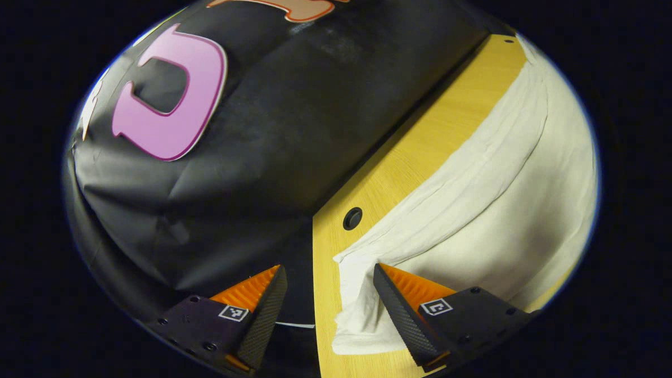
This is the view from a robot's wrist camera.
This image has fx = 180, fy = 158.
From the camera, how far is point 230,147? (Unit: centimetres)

~28.9 centimetres.

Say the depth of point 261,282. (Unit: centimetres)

~10.4 centimetres.

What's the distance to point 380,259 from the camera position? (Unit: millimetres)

~220 millimetres.

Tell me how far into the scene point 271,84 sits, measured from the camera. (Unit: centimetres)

~23.6 centimetres.

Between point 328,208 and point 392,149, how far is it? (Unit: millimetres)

~232 millimetres.

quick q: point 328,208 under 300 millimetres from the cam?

No.

